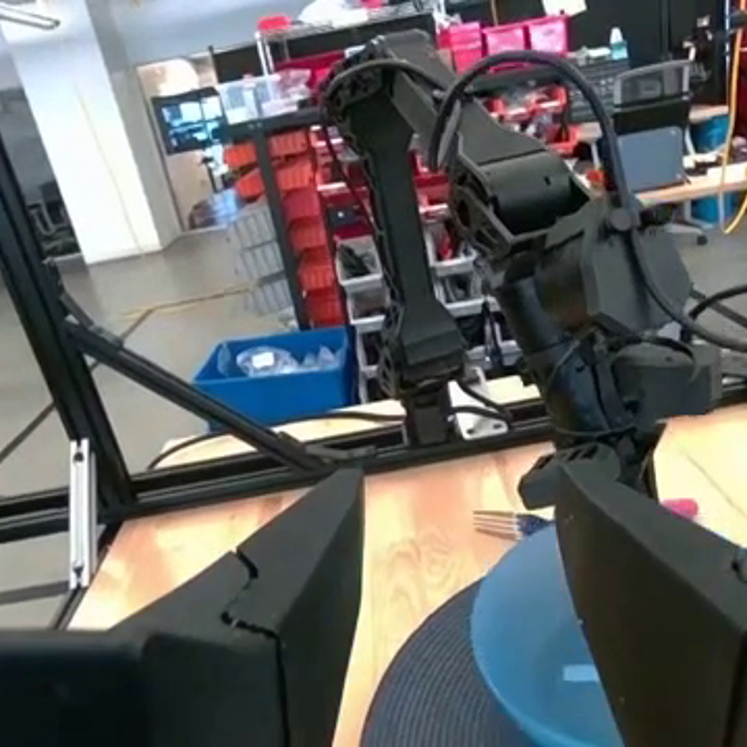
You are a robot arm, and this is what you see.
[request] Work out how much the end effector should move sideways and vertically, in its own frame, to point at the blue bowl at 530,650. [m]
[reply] It's 0.078 meters to the right and 0.269 meters down in the gripper's frame.
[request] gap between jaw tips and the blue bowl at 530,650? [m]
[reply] My estimate: 0.377 meters.
